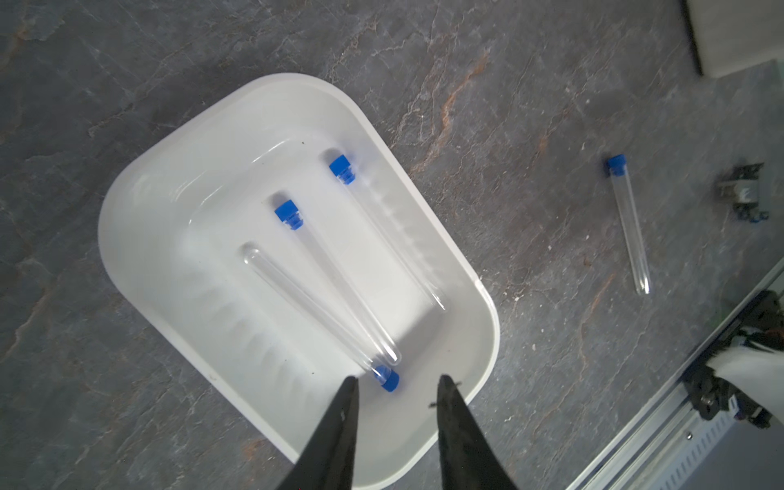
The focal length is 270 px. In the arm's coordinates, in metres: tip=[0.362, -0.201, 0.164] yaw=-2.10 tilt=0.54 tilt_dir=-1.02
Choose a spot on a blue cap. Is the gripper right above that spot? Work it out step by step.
Blue cap: pixel (287, 211)
Spot straight below the gripper: (349, 301)
Offset right in the picture ≈ -0.049 m
Offset up in the picture ≈ 0.070 m
Picture right, in the arm's axes = (cos(yaw), sin(yaw)) = (cos(-2.10), sin(-2.10)) = (-0.505, -0.863)
Picture up, in the arm's axes = (-sin(yaw), cos(yaw)) = (0.863, -0.505)
Move = offset right * picture right + offset up * picture up = -0.049 * (-0.505, -0.863) + 0.070 * (0.863, -0.505) = (0.085, 0.007) m
New position = tip + move = (0.362, -0.201) + (0.085, 0.007) = (0.447, -0.194) m
Distance to move = sqrt(0.085^2 + 0.007^2) = 0.085 m
Lined up (within 0.02 m)? 0.085 >= 0.02, so no
